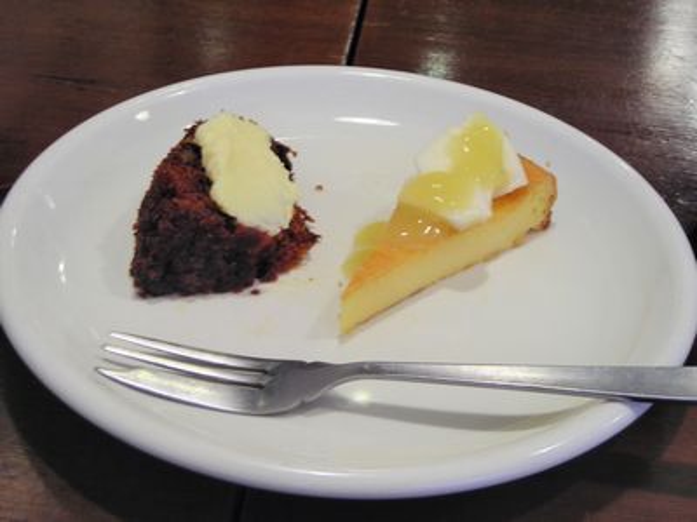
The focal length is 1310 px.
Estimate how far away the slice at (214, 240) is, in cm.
44.5
